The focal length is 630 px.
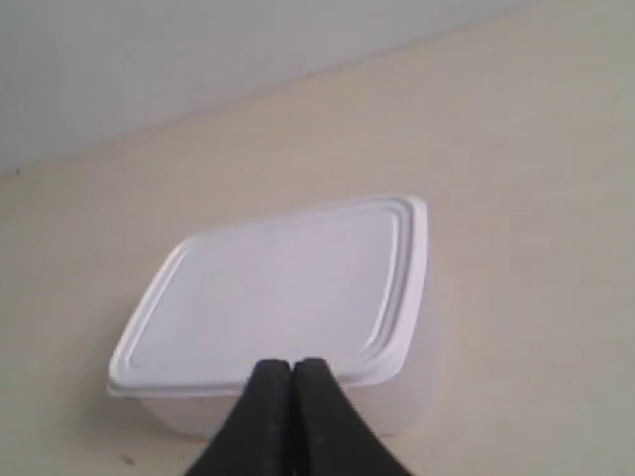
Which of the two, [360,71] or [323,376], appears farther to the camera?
[360,71]

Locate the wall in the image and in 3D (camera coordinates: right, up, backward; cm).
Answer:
(135, 26), at (-21.0, 24.5, -71.6)

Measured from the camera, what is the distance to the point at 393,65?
64.2 centimetres

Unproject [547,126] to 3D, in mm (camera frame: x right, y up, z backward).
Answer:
(163, 79, -456)

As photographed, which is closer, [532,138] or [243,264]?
[243,264]

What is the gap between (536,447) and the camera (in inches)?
11.45

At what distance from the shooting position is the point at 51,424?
453mm

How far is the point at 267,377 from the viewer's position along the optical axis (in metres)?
0.107

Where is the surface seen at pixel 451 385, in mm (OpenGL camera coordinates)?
(69, -77, -333)

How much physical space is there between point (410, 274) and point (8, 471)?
0.324 m

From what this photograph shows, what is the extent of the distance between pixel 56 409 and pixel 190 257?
0.534ft

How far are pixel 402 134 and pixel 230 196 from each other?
0.560ft

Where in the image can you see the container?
[280,293]

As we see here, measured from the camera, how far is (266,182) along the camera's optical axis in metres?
0.580

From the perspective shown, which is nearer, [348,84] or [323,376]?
[323,376]

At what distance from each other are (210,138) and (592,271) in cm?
47.8

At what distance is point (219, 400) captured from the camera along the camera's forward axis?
326mm

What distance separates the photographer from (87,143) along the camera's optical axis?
0.866 metres

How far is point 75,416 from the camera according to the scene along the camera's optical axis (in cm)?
44.7
